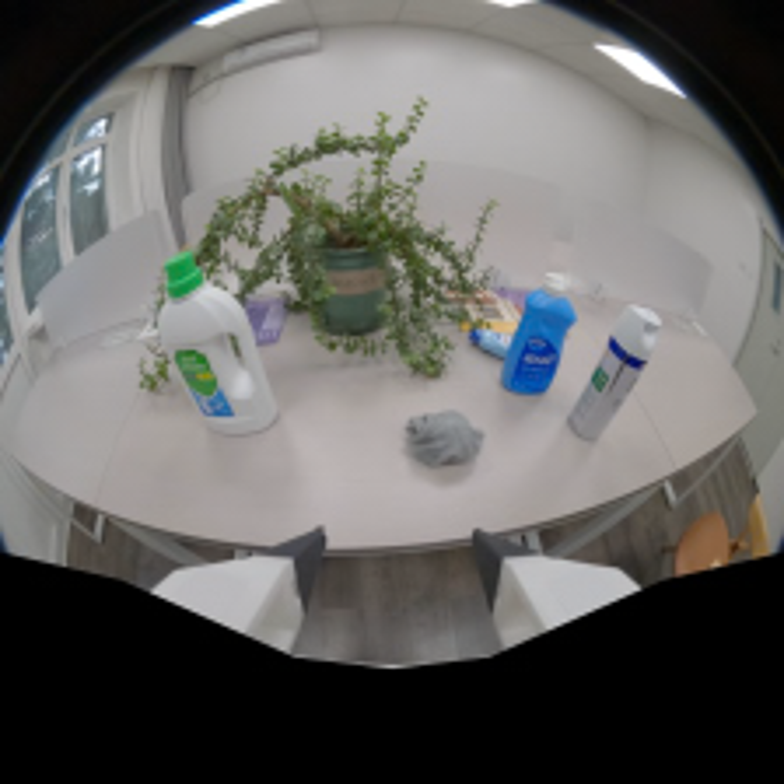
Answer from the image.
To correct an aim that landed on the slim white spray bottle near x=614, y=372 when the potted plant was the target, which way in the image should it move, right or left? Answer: Left
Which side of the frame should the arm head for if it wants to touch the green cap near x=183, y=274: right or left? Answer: Left
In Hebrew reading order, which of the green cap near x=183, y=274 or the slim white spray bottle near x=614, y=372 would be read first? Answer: The slim white spray bottle
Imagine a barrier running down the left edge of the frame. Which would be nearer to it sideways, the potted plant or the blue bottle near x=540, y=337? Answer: The potted plant
